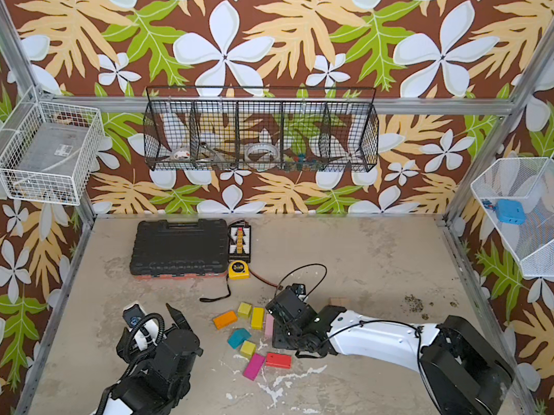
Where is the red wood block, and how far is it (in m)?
(280, 361), 0.922 m
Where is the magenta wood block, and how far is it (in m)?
(252, 369), 0.909 m
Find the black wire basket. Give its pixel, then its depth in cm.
(208, 127), 99.2 cm
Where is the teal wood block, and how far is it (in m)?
(237, 335), 0.937 m
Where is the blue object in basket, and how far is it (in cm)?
(511, 212), 87.4 cm
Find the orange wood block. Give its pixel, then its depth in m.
(225, 320), 0.989 m
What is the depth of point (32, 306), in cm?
95.7
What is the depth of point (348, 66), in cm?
88.7
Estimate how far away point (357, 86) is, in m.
0.92
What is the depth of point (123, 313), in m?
0.67
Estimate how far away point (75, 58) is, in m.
0.88
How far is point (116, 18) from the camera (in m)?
0.81
